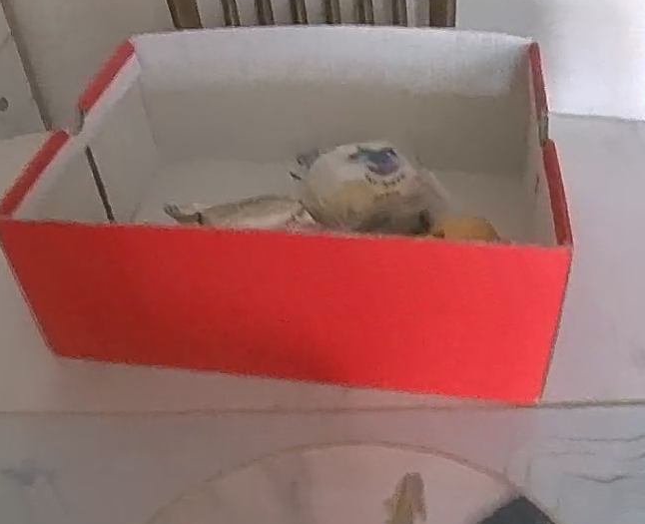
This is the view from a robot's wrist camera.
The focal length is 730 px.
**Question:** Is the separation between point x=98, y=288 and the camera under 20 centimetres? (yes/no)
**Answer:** No.

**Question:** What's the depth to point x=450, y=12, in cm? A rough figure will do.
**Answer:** 110

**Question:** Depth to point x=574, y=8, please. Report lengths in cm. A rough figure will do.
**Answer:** 116

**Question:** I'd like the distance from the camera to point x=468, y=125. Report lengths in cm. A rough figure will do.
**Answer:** 50

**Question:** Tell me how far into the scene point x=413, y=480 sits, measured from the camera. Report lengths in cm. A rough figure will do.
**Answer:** 35

